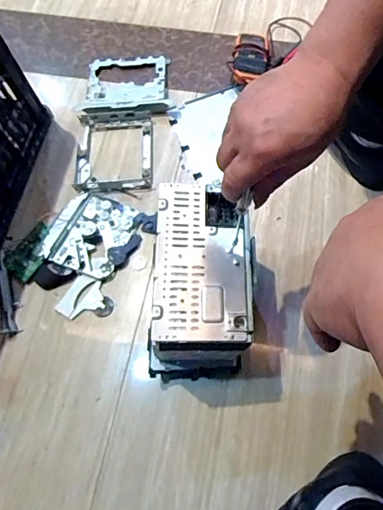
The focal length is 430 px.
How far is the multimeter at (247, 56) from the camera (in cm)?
80.3
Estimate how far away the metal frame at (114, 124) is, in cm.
73.0
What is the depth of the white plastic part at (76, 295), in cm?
64.1
